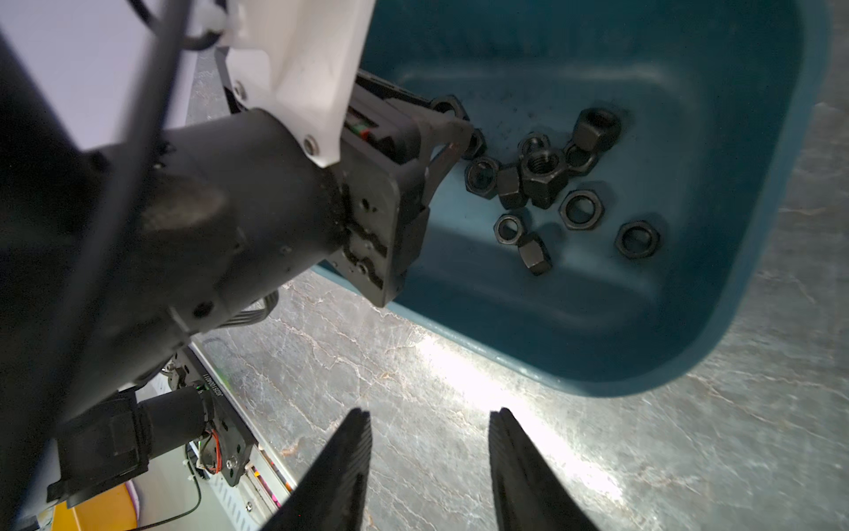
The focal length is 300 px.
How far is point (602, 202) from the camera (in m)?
0.162
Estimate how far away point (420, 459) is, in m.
0.230
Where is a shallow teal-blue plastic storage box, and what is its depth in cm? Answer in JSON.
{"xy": [709, 72], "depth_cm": 13.0}
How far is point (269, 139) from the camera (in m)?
0.092
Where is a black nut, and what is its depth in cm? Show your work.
Pixel: (597, 131)
Edge pixels: (576, 121), (617, 140)
Size in the image = √((617 - 576)² + (140 - 121)²) = 45 px
Real size ≈ 2.4 cm
Distance = focal length × real size / size in the image = 300 × 2.4 / 45 = 16.0 cm
